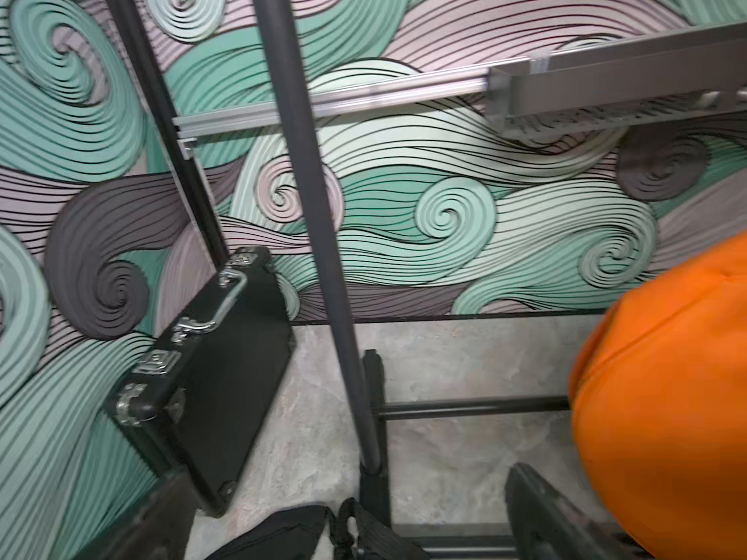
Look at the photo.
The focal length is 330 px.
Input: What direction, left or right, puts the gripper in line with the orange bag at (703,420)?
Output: right
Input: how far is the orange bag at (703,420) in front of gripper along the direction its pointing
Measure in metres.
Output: 0.116 meters
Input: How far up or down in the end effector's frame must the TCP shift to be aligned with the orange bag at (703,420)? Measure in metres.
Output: down by 0.107 meters
